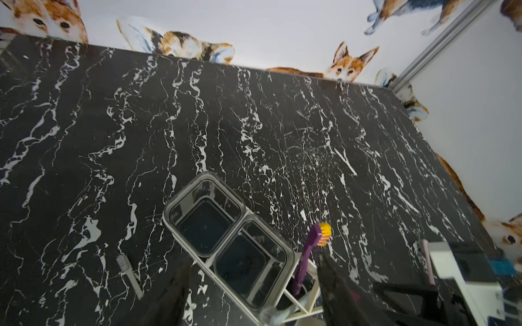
Is 10 cm more than the distance from the fingertips to the white toothbrush located at (122, 259)?
=> no
